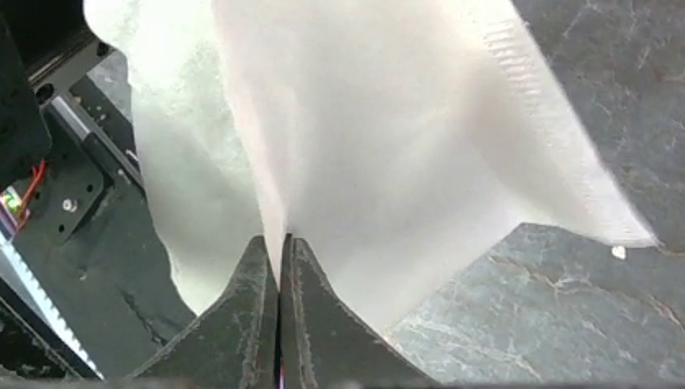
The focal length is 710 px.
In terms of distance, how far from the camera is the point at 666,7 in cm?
37.8

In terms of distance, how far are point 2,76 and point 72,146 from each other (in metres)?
0.428

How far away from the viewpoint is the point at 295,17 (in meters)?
0.124

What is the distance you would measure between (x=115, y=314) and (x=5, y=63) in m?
0.398

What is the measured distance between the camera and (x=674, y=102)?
14.62 inches

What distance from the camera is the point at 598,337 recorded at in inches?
14.68

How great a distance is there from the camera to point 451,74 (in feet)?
0.438

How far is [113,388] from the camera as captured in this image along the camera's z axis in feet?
0.111

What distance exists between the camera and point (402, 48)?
130 mm

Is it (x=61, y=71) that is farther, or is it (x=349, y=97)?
(x=61, y=71)

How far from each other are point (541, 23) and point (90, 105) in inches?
13.68

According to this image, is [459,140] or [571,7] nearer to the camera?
[459,140]

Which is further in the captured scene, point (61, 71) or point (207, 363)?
point (61, 71)

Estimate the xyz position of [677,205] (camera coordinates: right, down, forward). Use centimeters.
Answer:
(16.7, 0.5, 36.5)

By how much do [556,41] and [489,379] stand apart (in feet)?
0.628

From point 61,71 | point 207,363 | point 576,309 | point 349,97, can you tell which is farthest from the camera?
point 576,309

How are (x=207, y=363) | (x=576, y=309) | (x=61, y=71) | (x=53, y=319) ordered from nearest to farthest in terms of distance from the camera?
(x=207, y=363) < (x=61, y=71) < (x=576, y=309) < (x=53, y=319)

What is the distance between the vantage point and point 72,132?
1.782ft

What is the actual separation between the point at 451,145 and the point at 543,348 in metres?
0.271

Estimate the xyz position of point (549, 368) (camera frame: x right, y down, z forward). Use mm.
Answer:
(107, 90, 381)

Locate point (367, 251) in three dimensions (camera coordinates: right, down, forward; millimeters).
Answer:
(5, 12, 150)

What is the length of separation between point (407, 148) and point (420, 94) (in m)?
0.011

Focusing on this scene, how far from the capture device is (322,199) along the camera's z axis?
5.52 inches
